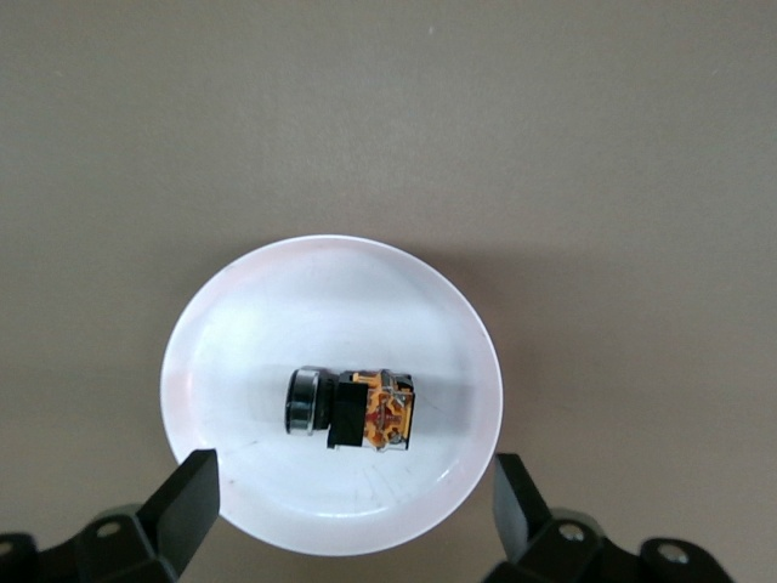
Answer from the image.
Input: In the direction the gripper is pointing, how far off is the switch seen at (352, 411) in centimeters? A rough figure will do. Just the number.
Output: 8
Input: What is the vertical displacement of the plate seen at (244, 305) from the gripper axis in the gripper frame in centimeters? A rough figure will do.
Output: 4 up
Input: Which way, and how far, should the hand shift sideways to be centered on the plate seen at (244, 305) in centimeters? A rough figure will do.
Output: 7 left
Input: Given the gripper's current pointing direction, how far ahead of the fingertips is the plate seen at (244, 305) in centimeters? A rough figure will do. Just the number.
Output: 10
